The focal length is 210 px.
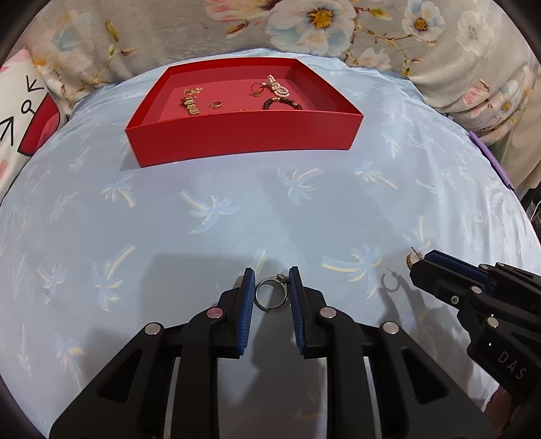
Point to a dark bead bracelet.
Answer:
(282, 100)

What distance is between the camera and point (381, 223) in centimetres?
16.7

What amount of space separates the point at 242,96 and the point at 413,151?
28.0 centimetres

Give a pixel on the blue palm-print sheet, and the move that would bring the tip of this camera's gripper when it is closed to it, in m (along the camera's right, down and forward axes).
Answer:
(237,209), offset (-0.026, -0.042, 0.030)

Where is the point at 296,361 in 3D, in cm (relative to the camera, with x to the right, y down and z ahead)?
(1.5, 8.3, 10.0)

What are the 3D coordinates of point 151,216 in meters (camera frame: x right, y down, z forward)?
(-0.096, -0.002, 0.149)

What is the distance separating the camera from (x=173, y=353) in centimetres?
6.4

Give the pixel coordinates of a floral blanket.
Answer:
(237,26)

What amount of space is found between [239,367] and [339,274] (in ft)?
0.295

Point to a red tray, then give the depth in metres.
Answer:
(243,135), 0.184 metres

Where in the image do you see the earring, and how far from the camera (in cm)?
[410, 260], 11.6 cm

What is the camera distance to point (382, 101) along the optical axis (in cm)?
31.6

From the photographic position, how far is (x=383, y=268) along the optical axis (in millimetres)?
140

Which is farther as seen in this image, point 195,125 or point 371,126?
point 371,126

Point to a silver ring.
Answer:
[270, 294]

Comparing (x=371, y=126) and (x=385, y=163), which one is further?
(x=371, y=126)

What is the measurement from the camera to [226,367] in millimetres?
94

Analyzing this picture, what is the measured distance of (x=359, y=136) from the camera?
0.816 ft

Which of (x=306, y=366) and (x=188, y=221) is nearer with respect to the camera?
(x=306, y=366)

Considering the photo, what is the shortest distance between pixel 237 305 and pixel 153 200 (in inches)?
4.95

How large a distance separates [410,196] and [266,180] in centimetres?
16.0

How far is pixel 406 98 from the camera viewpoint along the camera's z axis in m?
0.405

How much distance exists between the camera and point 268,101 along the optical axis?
10.47 inches
